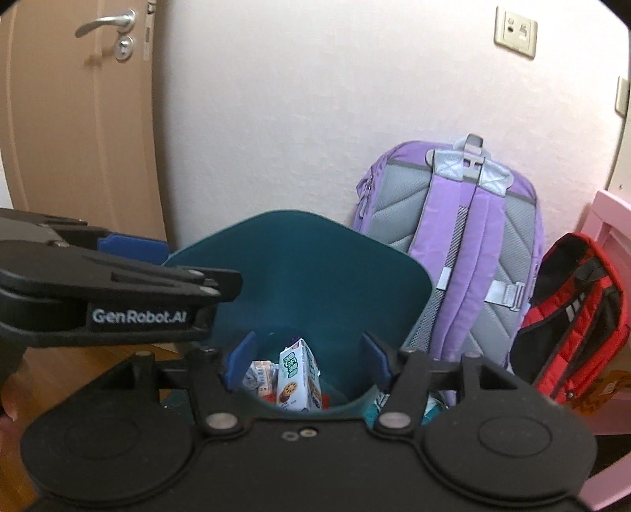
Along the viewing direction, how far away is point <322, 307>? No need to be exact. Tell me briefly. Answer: 0.42 metres or so.
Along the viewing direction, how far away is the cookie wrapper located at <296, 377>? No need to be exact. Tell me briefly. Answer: 0.37 metres or so.
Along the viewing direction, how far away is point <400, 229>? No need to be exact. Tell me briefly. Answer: 0.45 metres or so.
